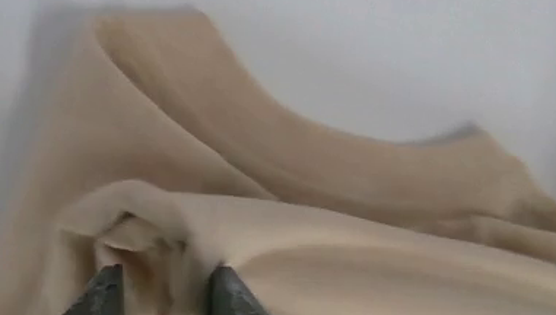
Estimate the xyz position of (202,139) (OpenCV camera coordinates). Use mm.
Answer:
(-25, -6, 202)

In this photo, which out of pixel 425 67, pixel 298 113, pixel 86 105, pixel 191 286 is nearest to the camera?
pixel 191 286

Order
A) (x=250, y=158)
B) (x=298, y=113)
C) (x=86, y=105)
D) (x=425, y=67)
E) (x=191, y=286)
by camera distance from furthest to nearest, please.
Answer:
(x=425, y=67), (x=298, y=113), (x=250, y=158), (x=86, y=105), (x=191, y=286)

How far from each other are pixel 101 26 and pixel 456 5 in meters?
0.158

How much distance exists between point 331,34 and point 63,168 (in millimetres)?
115

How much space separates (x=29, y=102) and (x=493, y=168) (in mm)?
207

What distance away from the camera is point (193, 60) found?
0.671 ft

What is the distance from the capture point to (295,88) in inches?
9.33

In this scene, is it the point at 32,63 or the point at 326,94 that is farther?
the point at 326,94

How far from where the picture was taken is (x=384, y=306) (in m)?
0.222

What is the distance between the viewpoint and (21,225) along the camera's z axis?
0.176m

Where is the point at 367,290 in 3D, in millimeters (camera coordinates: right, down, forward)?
(29, 45, 216)

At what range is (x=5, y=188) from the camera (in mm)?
178

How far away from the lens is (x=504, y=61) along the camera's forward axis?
0.996ft

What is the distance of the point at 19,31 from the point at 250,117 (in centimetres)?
8.1

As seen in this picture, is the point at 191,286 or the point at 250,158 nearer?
the point at 191,286

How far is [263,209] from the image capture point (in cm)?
18.5

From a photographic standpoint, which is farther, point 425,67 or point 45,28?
point 425,67

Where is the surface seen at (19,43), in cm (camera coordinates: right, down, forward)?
(-7.5, -3.4, 17.6)

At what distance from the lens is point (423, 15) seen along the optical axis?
0.270 metres

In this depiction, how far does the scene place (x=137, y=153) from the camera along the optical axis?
188 mm

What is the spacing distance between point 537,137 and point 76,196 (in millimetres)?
236

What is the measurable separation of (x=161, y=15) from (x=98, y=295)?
112mm
